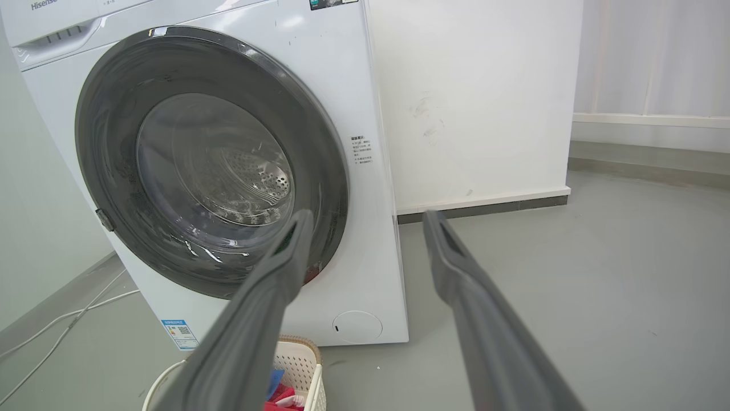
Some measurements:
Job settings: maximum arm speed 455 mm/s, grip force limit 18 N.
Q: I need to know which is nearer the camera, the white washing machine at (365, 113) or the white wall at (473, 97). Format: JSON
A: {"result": "white washing machine"}
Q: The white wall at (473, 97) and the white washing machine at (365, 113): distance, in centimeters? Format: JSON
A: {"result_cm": 68.0}
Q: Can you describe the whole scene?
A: A white front-loading appliance with a dark round door stands on a smooth grey floor beside pale walls. A perforated basket holding colourful items sits in front of it, and a white cable lies on the floor to the left. Two grey gripper fingers reach in from the bottom of the view.
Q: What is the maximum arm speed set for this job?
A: 455 mm/s
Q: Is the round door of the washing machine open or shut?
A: Shut
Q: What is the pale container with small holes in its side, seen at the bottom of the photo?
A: It is a basket with some red and blue items inside.
